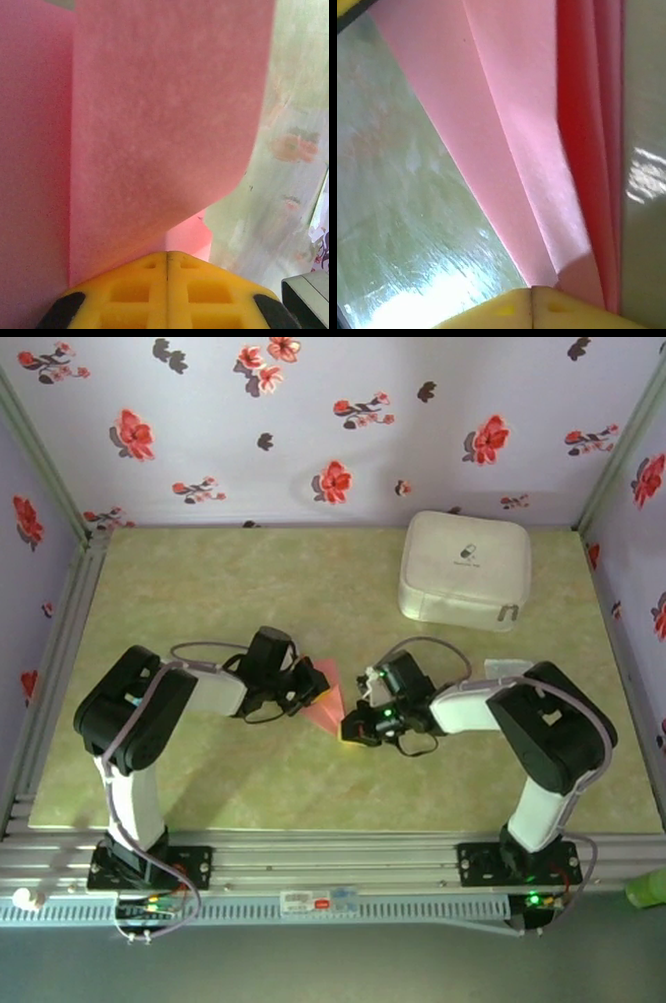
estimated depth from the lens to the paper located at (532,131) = 3 inches.
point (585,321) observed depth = 3 inches.
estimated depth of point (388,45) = 5 inches.
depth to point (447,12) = 4 inches.
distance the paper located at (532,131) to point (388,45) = 3 inches.
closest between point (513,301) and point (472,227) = Point (513,301).
